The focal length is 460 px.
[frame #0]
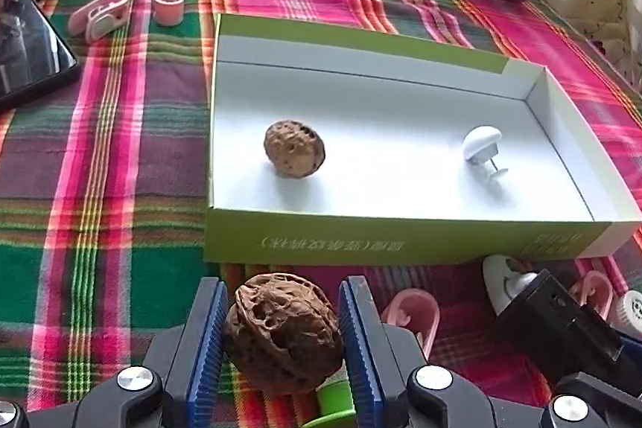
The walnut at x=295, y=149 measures 0.025 m across.
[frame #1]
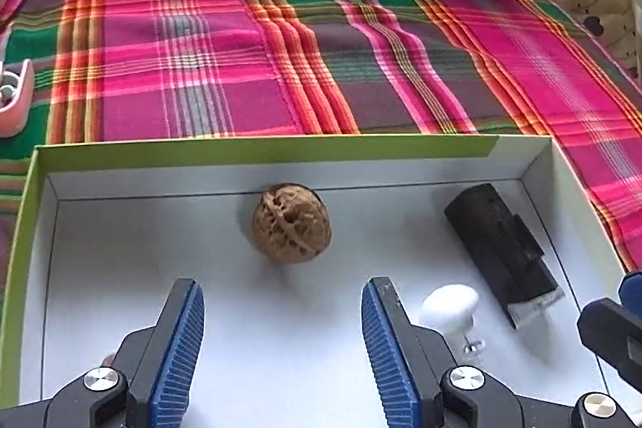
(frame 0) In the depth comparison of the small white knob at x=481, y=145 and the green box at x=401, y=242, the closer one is the green box.
